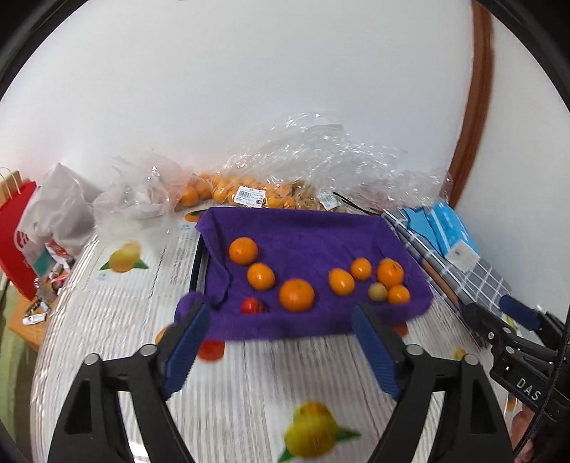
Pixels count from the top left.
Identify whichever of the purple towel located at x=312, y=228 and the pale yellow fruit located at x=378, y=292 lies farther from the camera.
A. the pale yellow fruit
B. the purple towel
B
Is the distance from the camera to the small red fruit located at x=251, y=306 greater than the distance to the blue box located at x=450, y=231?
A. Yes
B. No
B
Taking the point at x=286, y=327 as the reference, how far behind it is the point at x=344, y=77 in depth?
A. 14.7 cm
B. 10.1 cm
A
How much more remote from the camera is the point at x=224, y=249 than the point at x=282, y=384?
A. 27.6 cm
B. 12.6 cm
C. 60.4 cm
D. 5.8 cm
B
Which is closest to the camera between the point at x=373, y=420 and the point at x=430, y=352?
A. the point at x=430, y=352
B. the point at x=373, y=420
B
